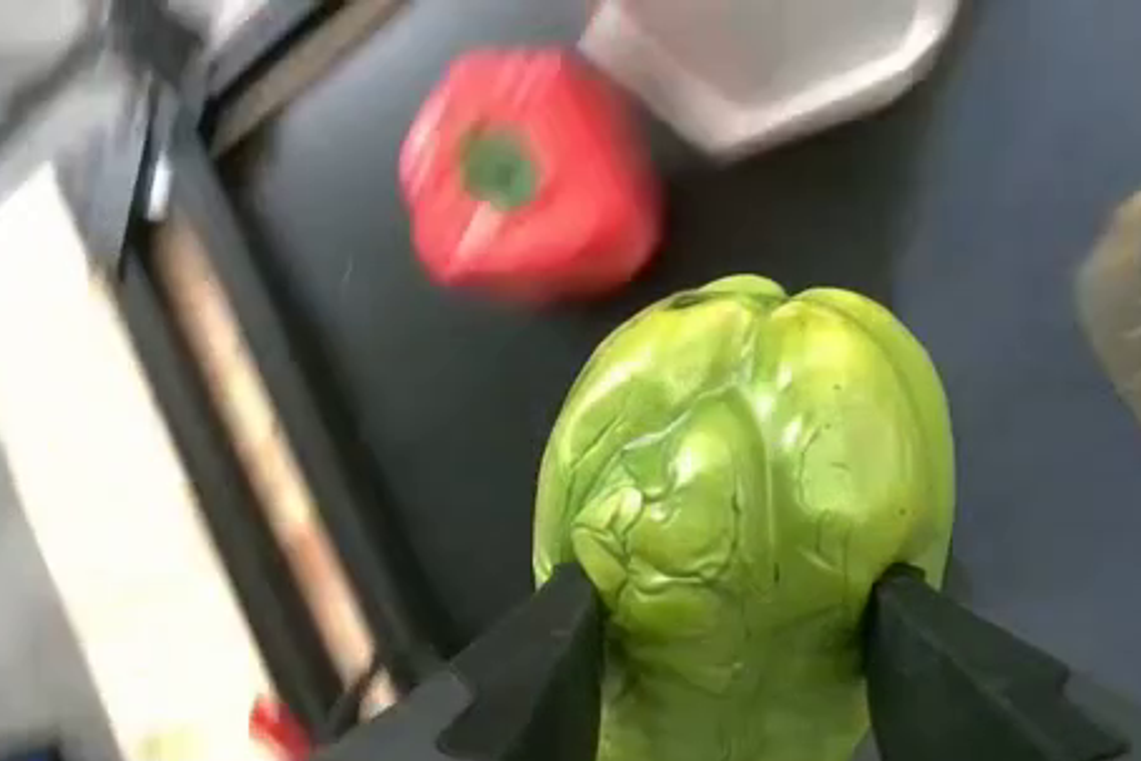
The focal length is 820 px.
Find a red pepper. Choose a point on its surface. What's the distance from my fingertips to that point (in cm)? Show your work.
Where the fingertips would meet: pixel (733, 601), depth: about 11.0 cm
Red pepper: pixel (526, 174), depth: about 24.7 cm
Ahead = object depth - fingertip depth = 24.7 - 11.0 = 13.7 cm
Right of the fingertips: about -5.0 cm
Down from the fingertips: about -10.6 cm
Straight-line distance = sqrt(ahead^2 + right^2 + down^2) = sqrt(13.7^2 + (-5.0)^2 + (-10.6)^2) = 18.0 cm
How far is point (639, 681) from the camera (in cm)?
10.2
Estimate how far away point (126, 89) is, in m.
0.35
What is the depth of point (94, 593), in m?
0.38
